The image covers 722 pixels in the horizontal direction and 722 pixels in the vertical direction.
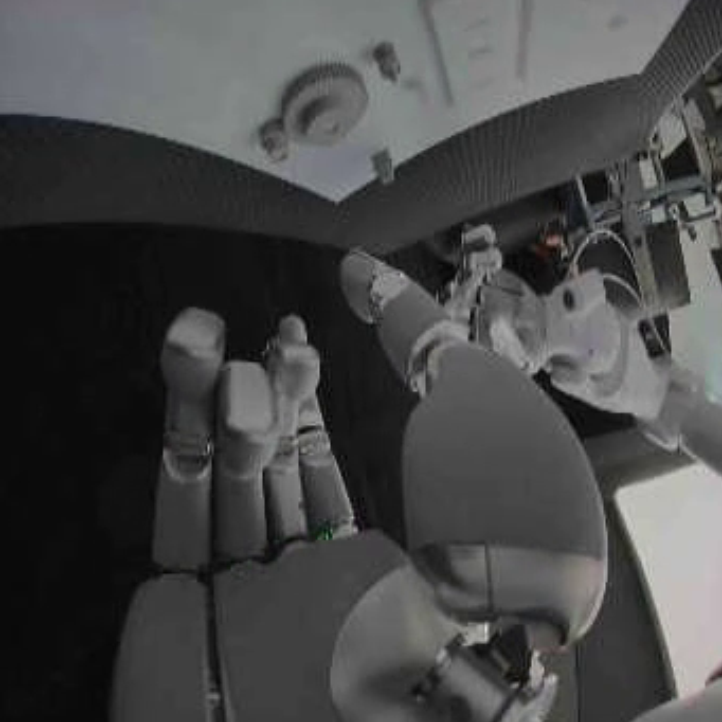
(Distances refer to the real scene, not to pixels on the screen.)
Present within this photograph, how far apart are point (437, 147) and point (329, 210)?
0.16m

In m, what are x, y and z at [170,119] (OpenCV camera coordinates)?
(-0.116, -0.120, 0.128)

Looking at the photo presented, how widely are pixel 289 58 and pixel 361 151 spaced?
0.446 ft

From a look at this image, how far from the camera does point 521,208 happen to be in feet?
3.91

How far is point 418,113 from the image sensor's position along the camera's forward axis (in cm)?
21.6

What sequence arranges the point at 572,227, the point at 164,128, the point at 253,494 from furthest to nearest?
the point at 572,227 > the point at 164,128 > the point at 253,494

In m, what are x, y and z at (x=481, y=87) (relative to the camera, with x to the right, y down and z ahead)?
(0.104, -0.188, 0.190)

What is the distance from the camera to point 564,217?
3.641ft

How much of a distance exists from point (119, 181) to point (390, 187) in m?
0.32

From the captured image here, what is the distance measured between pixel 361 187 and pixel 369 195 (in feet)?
0.12

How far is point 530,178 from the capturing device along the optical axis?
17.88 inches

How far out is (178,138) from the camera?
146 millimetres

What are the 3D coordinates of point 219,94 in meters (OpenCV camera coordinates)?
(-0.084, -0.129, 0.130)

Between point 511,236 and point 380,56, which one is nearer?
point 380,56

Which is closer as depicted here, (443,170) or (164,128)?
(164,128)

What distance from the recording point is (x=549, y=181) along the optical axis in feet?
1.59

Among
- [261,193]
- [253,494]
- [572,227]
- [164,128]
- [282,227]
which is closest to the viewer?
[253,494]

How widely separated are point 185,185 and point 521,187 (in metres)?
0.60

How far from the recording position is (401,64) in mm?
156

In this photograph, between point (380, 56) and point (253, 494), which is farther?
point (380, 56)

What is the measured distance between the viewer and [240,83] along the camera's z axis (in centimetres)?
13.0

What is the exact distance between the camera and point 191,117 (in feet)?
0.45

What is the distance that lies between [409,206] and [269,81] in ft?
1.17
